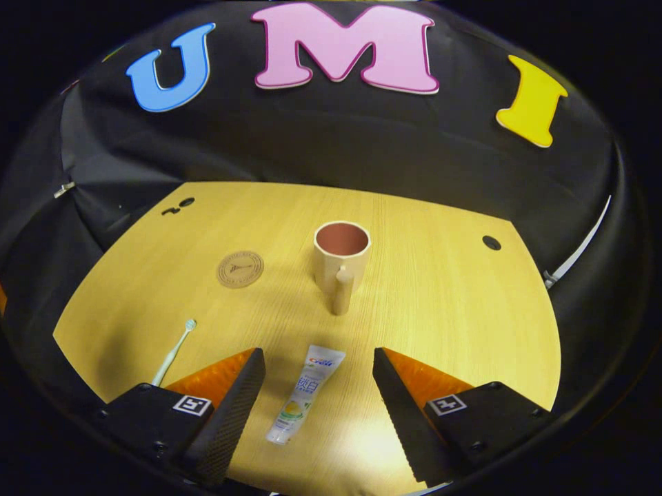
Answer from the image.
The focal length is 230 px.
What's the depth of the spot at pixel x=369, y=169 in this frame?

0.516 metres.

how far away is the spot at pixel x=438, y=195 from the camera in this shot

0.532 metres.

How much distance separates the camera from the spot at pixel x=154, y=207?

0.579 metres.

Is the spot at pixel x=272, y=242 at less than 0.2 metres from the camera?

No.

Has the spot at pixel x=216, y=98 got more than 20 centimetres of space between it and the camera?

Yes.

